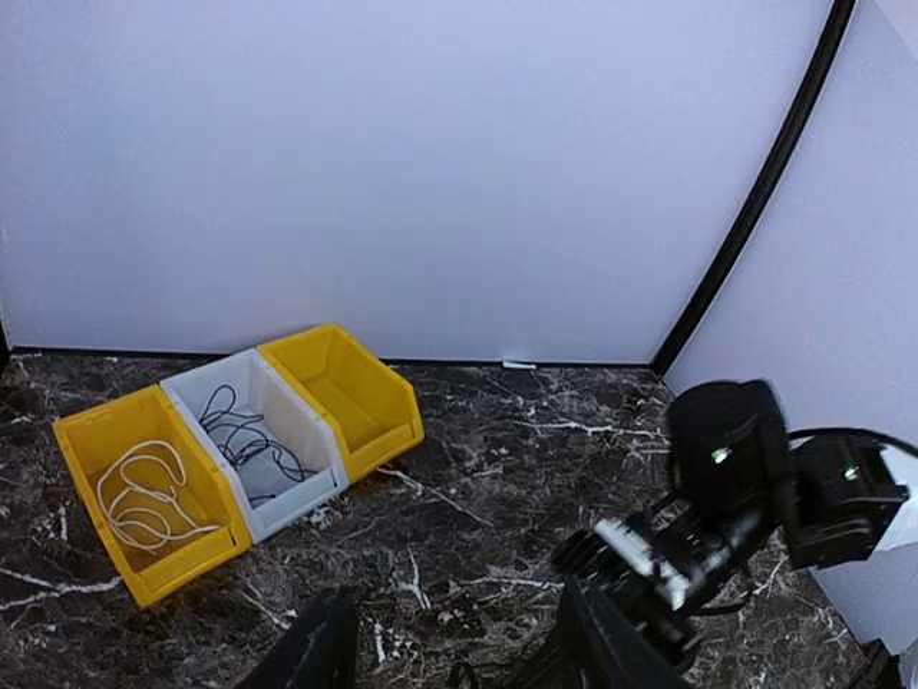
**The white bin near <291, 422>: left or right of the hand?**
left

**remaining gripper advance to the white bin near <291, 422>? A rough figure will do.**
14 inches

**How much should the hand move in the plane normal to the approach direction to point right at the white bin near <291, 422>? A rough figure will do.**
left 7 inches / down 7 inches

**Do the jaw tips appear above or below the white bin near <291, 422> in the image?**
below

